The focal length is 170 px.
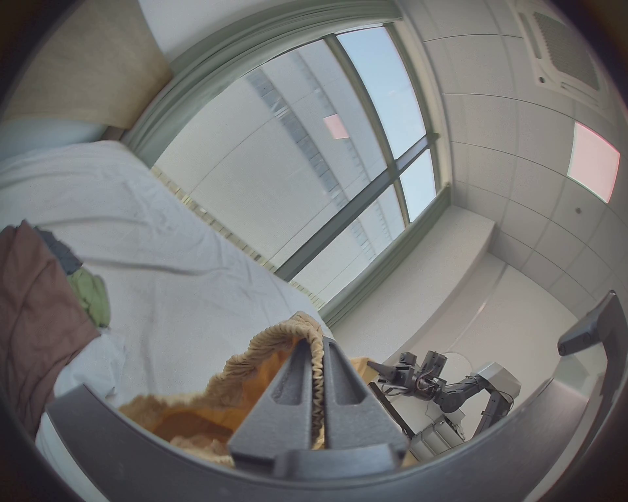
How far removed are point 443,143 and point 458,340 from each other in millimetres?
2886

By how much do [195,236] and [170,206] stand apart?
21.6 centimetres

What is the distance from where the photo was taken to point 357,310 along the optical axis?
2178mm

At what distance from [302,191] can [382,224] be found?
1116 mm

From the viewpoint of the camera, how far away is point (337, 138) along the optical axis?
1296 millimetres

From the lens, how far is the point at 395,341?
1.78m

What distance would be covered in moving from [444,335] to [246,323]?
2901 mm

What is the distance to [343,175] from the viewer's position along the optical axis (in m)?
1.50

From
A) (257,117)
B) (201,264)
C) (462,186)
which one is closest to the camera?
(201,264)

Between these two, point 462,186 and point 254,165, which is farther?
point 462,186

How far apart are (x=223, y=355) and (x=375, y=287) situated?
212.6 cm

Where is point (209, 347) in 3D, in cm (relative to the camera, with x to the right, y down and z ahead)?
(-27.0, 24.9, 36.3)

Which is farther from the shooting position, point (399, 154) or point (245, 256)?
point (399, 154)

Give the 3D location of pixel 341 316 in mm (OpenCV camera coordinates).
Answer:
(371, 856, 2135)

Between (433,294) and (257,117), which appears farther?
(433,294)

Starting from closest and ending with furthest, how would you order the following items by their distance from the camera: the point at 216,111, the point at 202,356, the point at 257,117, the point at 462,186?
the point at 202,356 → the point at 216,111 → the point at 257,117 → the point at 462,186

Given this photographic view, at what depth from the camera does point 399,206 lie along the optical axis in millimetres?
2013

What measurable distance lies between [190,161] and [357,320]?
7.768 feet

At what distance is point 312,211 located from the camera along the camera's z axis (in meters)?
1.52

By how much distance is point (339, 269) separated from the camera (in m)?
1.93

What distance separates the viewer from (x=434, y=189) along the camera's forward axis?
7.374 feet

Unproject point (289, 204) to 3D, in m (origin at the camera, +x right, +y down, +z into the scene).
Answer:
(-0.197, -0.389, 1.380)

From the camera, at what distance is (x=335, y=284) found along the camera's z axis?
200.4cm
